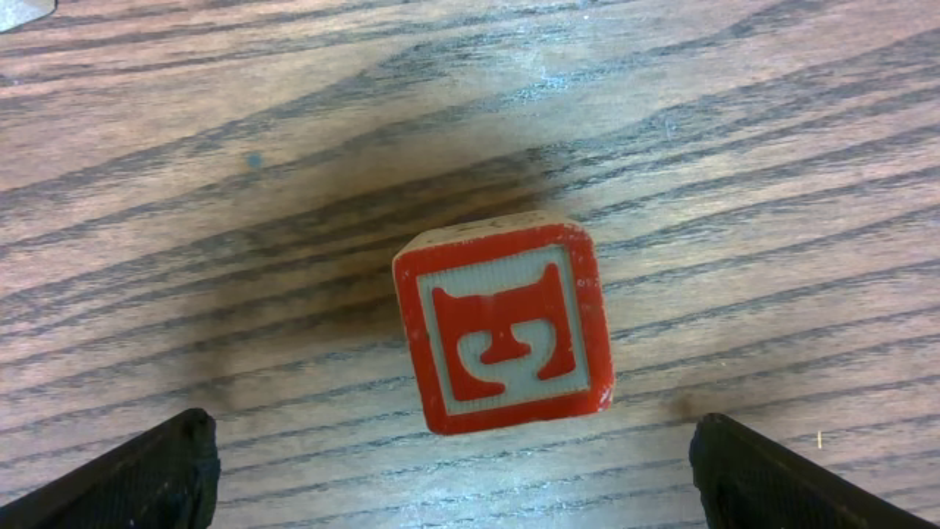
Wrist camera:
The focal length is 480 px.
i need the depth for the red-faced cube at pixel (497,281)
Give it in cm. Roughly is fine.
7 cm.
sideways + vertical offset from gripper axis to the red-faced cube
Give it in cm. Roughly is fine.
0 cm right, then 4 cm up.
